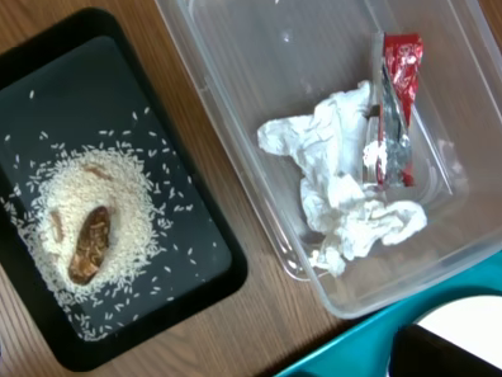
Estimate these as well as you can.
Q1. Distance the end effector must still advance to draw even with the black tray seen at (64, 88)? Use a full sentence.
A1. The black tray seen at (64, 88) lies ahead of the gripper tips, along the gripper axis, by 0.310 m.

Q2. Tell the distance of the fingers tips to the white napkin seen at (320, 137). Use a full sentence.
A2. The white napkin seen at (320, 137) sits 0.271 m from the gripper's fingertips.

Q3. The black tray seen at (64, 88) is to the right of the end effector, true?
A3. nope

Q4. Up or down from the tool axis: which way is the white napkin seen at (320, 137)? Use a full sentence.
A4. In the gripper frame, the vertical direction toward the white napkin seen at (320, 137) is down.

